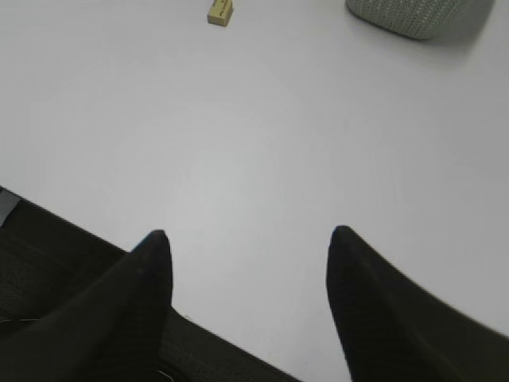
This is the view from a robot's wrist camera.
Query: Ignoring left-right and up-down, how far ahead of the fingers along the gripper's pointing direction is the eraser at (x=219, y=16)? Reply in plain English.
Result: Along the tool axis, the eraser at (x=219, y=16) sits beyond the tool tip by 372 mm.
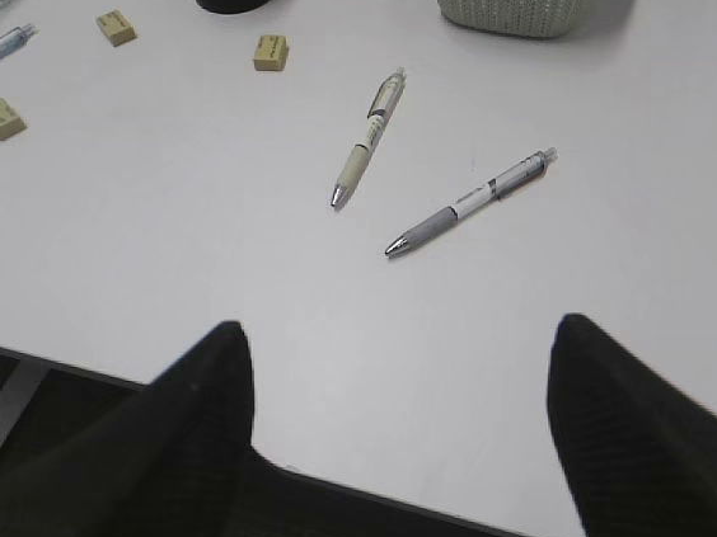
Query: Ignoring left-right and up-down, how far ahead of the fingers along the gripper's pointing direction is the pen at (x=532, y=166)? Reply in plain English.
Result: Along the tool axis, the pen at (x=532, y=166) sits beyond the tool tip by 303 mm.
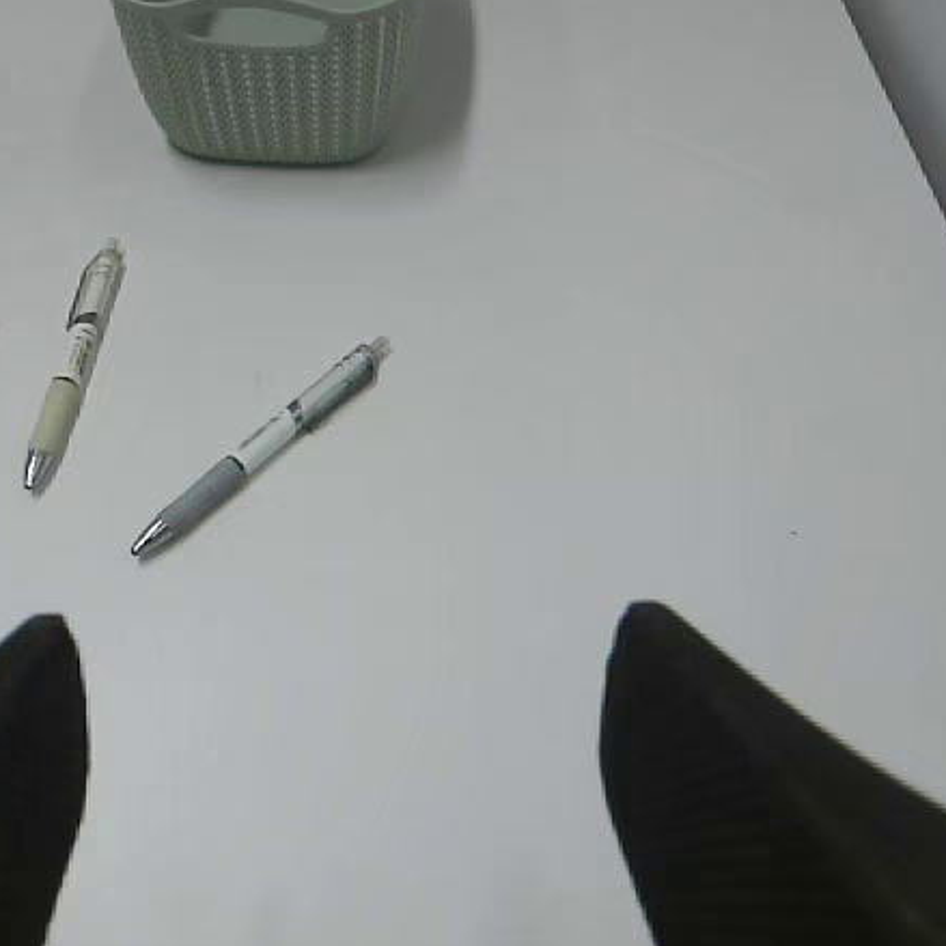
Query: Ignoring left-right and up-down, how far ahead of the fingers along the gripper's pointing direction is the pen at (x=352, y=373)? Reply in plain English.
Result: Along the tool axis, the pen at (x=352, y=373) sits beyond the tool tip by 315 mm.
